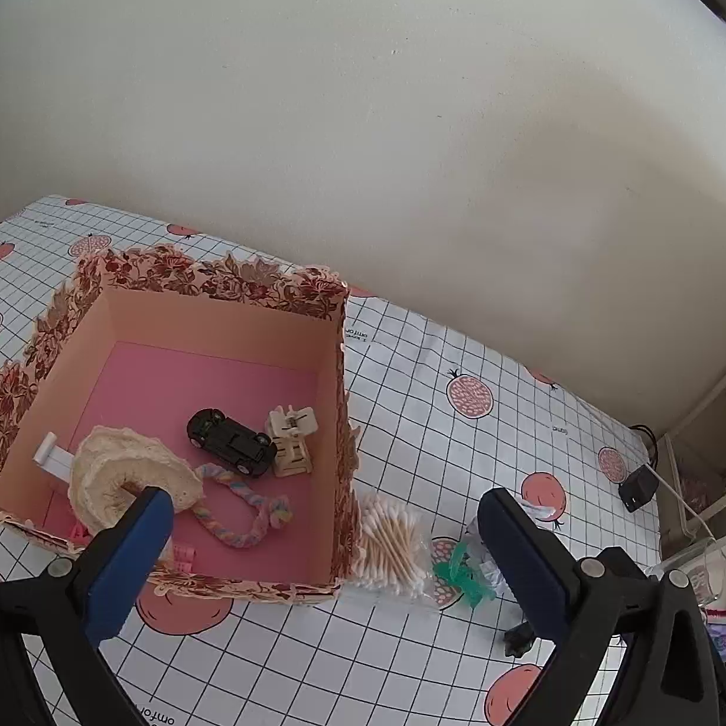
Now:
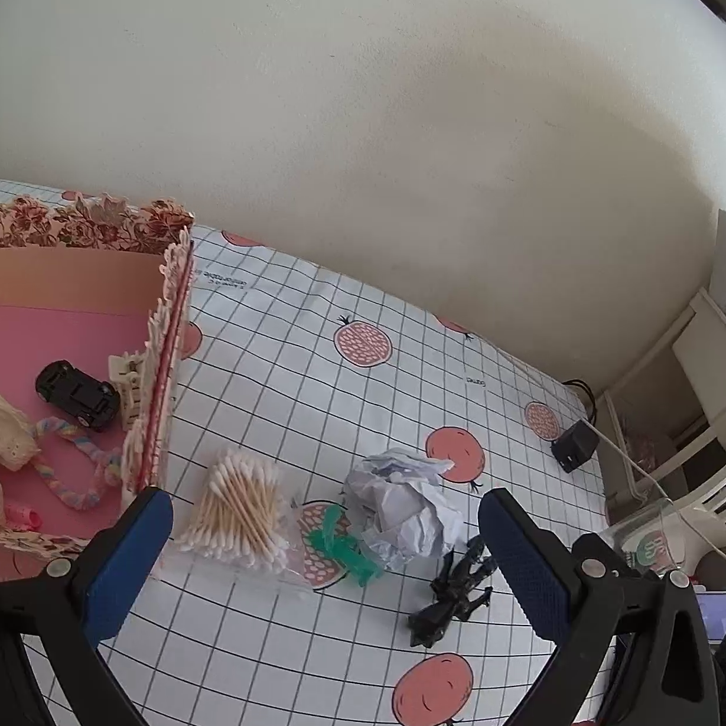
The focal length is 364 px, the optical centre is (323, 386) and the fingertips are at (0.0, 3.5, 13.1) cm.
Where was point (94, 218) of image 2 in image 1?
[243, 276]
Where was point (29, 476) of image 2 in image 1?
[186, 518]
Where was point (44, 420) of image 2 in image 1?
[202, 466]
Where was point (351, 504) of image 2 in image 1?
[471, 541]
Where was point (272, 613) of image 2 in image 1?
[402, 630]
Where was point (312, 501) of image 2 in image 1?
[436, 537]
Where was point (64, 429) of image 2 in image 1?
[221, 475]
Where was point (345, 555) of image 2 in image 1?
[464, 582]
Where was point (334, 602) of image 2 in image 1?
[450, 621]
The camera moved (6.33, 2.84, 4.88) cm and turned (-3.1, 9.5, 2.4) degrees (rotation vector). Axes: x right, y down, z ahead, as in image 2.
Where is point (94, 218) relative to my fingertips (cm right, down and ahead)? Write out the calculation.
Same point in image 1: (243, 276)
Lens distortion: too large to triangulate
Depth by eye ≈ 22.3 cm
Right of the camera ≈ -18.1 cm
Down from the camera ≈ -13.2 cm
Offset = (right, down, depth) - fingertips = (-18.1, -13.2, 22.3) - (0.0, 3.5, 13.1) = (-18.1, -16.7, 9.2) cm
Between the fingers? no
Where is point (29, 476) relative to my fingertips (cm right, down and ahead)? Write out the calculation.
Same point in image 1: (186, 518)
Lens distortion: too large to triangulate
Depth by eye ≈ 19.1 cm
Right of the camera ≈ -21.1 cm
Down from the camera ≈ 6.4 cm
Offset = (right, down, depth) - fingertips = (-21.1, 6.4, 19.1) - (0.0, 3.5, 13.1) = (-21.1, 2.9, 6.0) cm
Between the fingers? no
